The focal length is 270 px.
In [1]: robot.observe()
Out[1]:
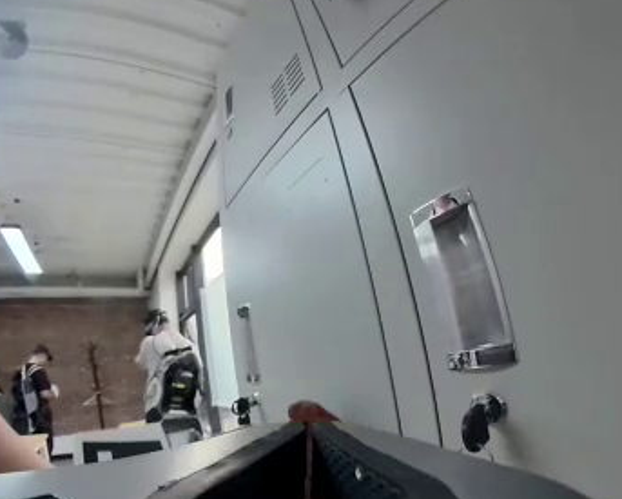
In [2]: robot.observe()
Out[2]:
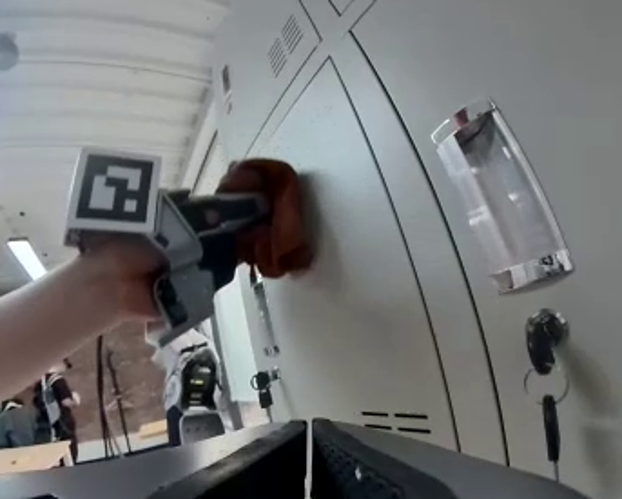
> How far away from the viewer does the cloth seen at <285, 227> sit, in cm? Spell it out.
twenty-seven centimetres
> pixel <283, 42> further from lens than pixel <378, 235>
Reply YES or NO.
YES
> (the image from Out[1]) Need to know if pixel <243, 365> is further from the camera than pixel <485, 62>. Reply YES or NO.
YES
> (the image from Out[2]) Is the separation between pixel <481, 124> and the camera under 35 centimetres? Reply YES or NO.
YES
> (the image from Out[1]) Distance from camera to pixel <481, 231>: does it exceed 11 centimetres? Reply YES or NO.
YES
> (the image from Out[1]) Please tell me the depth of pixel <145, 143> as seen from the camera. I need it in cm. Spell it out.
one hundred ninety-four centimetres
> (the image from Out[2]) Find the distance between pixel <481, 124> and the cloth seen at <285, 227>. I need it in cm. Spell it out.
eighteen centimetres
